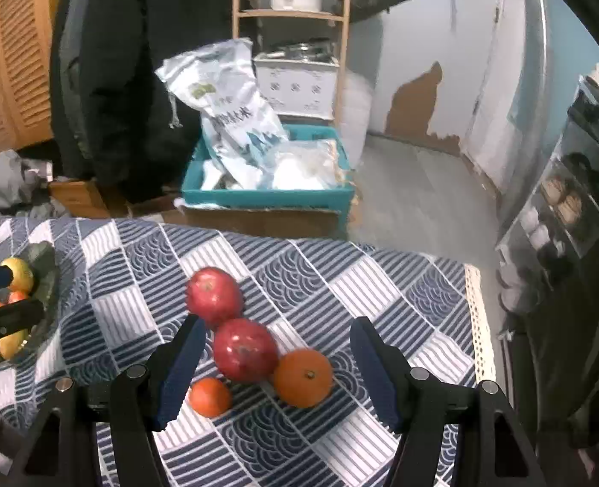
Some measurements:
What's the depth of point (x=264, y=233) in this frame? About 580 mm from the camera.
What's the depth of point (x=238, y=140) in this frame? It's 511 mm away.
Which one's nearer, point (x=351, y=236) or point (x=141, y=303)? I'd say point (x=141, y=303).
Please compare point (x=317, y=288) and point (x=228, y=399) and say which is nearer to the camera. That would be point (x=228, y=399).
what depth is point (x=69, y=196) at Somewhere near 747 mm.
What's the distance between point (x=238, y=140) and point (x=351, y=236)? Around 577 mm, point to point.
